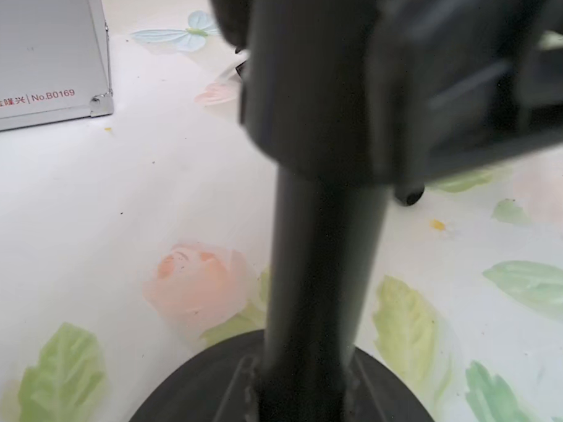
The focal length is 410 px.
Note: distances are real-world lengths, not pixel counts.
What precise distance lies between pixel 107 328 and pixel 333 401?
137 millimetres

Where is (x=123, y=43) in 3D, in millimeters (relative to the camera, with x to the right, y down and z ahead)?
(-159, -160, 412)

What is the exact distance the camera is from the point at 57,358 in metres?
0.180

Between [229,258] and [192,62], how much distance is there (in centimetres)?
23.3

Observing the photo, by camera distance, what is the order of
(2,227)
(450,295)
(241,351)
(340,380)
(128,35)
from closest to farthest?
1. (340,380)
2. (241,351)
3. (450,295)
4. (2,227)
5. (128,35)

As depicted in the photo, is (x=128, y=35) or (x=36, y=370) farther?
(x=128, y=35)

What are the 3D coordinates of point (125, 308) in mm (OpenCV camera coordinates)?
(-69, 39, 197)

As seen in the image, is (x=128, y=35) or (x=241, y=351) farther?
(x=128, y=35)

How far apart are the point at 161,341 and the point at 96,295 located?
41 millimetres

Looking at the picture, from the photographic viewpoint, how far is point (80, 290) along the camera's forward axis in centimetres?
20.3

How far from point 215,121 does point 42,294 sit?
15.6 cm

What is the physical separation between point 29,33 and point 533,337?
0.321 meters

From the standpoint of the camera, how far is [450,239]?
0.225 meters

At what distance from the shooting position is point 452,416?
162mm

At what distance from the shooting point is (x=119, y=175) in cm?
26.3

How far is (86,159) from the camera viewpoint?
27.4cm

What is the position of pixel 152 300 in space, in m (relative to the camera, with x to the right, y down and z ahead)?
(-0.058, 0.036, 0.199)

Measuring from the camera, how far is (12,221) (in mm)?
234

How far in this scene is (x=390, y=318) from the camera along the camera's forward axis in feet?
0.626

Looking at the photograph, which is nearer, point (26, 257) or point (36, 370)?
point (36, 370)

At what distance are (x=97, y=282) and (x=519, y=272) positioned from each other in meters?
0.205

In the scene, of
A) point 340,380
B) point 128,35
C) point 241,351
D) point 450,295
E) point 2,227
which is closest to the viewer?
point 340,380

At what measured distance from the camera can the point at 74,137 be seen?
292 millimetres
